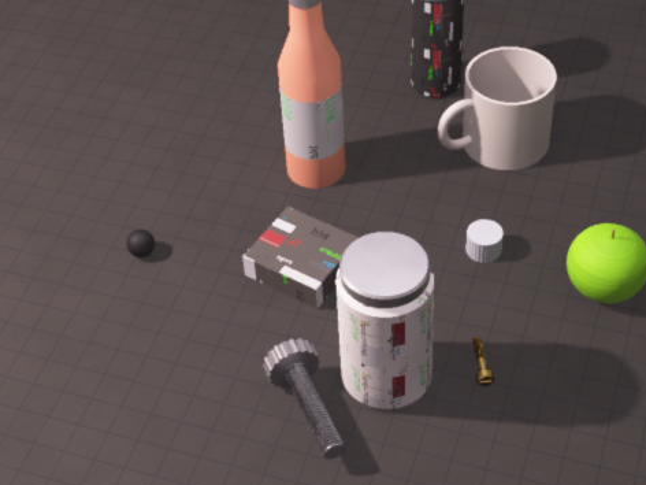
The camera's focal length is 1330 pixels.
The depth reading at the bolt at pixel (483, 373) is 1.16 m.
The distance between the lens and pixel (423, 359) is 1.12 m.
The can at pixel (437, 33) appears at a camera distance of 1.36 m.
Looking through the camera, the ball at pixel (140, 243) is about 1.27 m away.
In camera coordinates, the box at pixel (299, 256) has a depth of 1.25 m.
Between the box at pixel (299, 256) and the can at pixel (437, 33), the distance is 0.29 m.
